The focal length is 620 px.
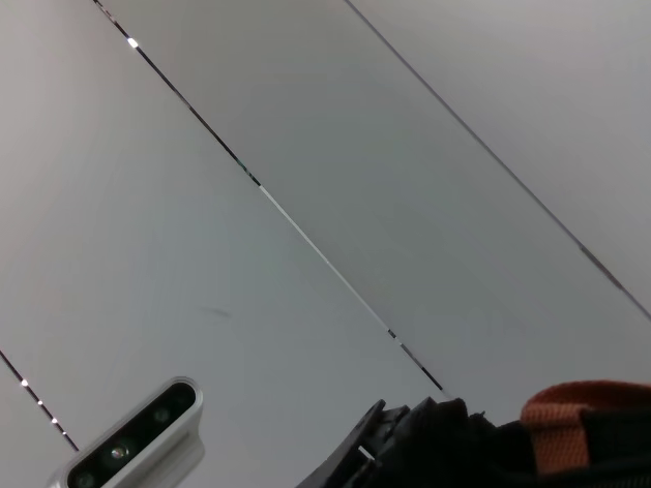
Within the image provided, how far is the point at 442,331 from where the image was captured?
2.636ft

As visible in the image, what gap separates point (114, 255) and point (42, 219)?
0.346 ft

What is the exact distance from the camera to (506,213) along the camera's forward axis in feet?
1.927

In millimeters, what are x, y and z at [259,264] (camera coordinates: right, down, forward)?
(-95, 29, 901)

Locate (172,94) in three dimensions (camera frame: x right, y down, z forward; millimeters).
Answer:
(-231, -226, 955)

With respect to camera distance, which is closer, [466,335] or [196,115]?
[466,335]

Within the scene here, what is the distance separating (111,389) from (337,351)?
30.1 cm

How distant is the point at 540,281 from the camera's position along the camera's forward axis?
609 mm

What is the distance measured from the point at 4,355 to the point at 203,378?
0.245 meters

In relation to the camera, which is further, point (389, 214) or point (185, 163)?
point (185, 163)

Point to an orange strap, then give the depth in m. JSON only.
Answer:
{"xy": [560, 439], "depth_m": 0.133}

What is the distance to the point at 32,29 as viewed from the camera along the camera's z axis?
948 millimetres

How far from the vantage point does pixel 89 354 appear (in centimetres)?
81.3

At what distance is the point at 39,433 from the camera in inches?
30.27

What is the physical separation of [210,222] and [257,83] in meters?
0.226

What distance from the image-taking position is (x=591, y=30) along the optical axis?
0.426 metres

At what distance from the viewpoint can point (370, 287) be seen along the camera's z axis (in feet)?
2.872

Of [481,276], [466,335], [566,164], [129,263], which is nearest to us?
[566,164]
